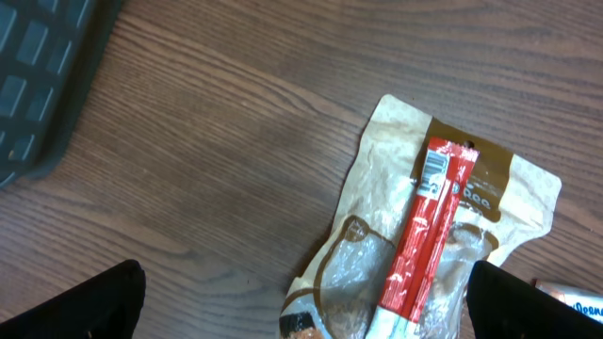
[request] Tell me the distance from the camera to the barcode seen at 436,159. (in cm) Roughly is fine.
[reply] 21
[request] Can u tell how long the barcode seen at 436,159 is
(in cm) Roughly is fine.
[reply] 3
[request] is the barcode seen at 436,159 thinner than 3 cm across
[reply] yes
